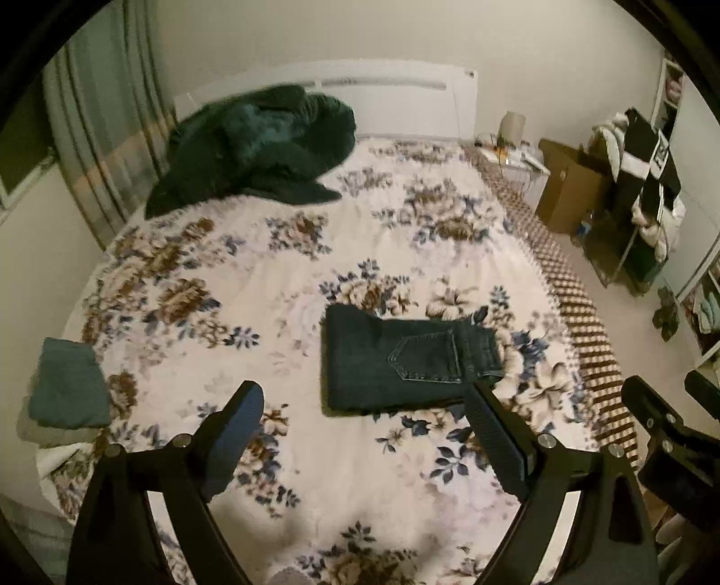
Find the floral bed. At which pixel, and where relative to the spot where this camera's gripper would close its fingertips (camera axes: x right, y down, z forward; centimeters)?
(270, 270), offset (-21.6, -11.8, 51.4)

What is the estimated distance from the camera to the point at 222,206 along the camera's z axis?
83.1 centimetres

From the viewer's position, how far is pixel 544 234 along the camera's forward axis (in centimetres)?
72.8

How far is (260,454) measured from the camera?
391 mm

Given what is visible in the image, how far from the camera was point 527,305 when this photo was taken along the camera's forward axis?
555 millimetres

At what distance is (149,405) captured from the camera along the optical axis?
0.425 metres

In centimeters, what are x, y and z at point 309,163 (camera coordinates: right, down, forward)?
(-17.2, -49.3, 85.4)

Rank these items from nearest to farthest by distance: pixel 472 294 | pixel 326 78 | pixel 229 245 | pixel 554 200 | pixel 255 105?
pixel 472 294 < pixel 229 245 < pixel 255 105 < pixel 326 78 < pixel 554 200

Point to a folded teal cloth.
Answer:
(68, 383)

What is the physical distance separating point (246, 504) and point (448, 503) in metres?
0.330

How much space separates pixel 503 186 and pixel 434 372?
87.0cm

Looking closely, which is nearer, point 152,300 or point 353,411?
point 353,411

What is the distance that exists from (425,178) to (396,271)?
1.674ft

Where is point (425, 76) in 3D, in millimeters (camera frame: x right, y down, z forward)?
(337, -1162, 1009)

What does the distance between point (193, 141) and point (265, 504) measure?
1255 mm

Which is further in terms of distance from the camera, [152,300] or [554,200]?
[554,200]

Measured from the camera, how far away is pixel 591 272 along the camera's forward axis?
124.2 centimetres

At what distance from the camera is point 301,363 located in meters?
0.501

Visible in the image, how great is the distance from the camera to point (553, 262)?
641 mm
